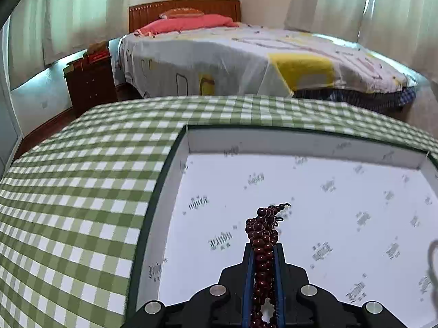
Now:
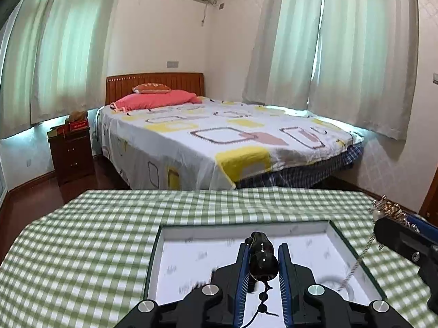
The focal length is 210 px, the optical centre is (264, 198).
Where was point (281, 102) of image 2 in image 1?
[329, 31]
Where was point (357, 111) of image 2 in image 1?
[413, 53]
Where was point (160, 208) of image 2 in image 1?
[188, 110]
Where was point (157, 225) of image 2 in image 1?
[180, 131]
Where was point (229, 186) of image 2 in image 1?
[286, 93]
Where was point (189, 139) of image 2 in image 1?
[231, 43]
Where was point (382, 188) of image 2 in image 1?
hidden
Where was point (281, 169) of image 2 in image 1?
[342, 88]
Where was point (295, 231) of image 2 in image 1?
[389, 158]
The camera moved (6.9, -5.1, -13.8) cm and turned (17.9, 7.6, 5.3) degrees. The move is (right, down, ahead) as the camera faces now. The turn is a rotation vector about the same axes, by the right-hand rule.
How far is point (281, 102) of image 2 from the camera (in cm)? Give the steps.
In image 1: (329, 31)
Lens distortion: too large to triangulate
Estimated depth ≈ 184.2 cm
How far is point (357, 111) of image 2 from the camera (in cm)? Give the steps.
In image 1: (413, 53)
Lens distortion: too large to triangulate
Estimated depth ≈ 144.2 cm
